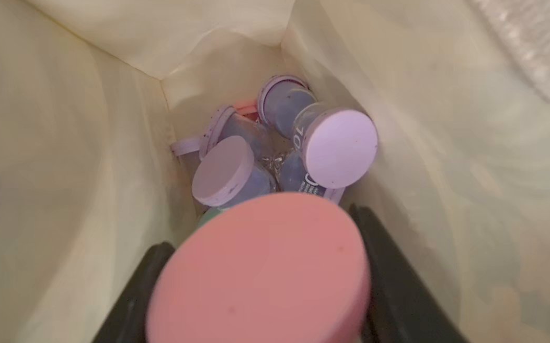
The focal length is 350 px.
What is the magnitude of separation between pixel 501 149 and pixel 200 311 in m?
0.10

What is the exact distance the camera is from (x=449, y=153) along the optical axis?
0.14 meters

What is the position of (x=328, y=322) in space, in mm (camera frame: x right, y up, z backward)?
(10, -28, -74)

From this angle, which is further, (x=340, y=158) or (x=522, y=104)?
(x=340, y=158)

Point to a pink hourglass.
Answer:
[259, 308]

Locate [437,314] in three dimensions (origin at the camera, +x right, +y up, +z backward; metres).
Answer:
(0.031, -0.025, -0.071)

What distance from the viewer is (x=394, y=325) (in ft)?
0.22

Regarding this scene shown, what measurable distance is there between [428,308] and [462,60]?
7.2 centimetres

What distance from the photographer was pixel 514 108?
0.10 m

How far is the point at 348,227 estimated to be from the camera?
0.279 ft

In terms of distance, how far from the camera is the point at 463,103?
0.384 ft

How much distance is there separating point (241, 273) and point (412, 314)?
35 mm

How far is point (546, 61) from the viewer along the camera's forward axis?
8.4cm

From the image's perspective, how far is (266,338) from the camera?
0.07 meters

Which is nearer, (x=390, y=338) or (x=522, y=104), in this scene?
(x=390, y=338)

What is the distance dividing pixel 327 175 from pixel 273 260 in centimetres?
10.9

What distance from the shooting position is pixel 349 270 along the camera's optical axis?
0.259 feet

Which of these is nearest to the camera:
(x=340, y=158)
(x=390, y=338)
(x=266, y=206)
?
(x=390, y=338)
